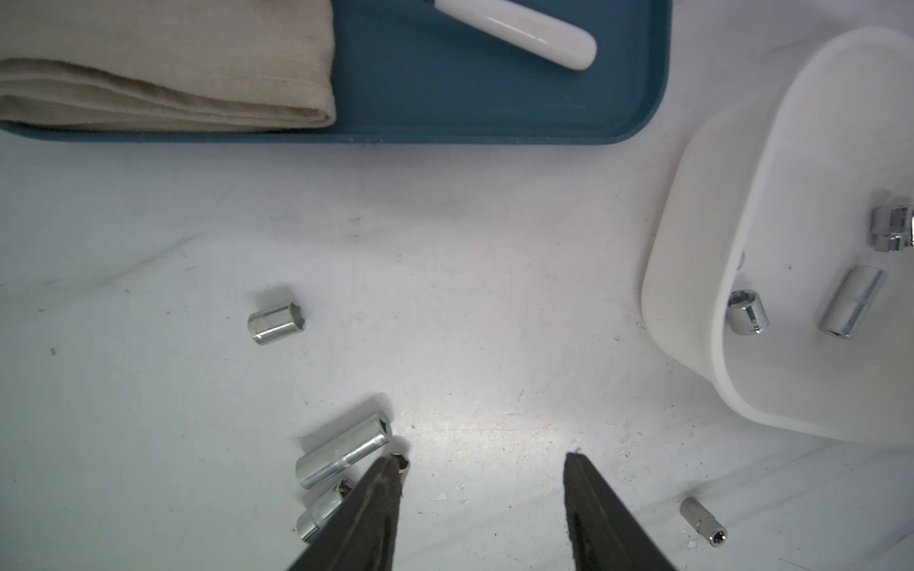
**To find the thin socket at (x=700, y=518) in a copy of this photo flipped top-to-bottom, should you look on the right or left?**
right

**Is it false that the thin socket sits right of the photo's centre?**
no

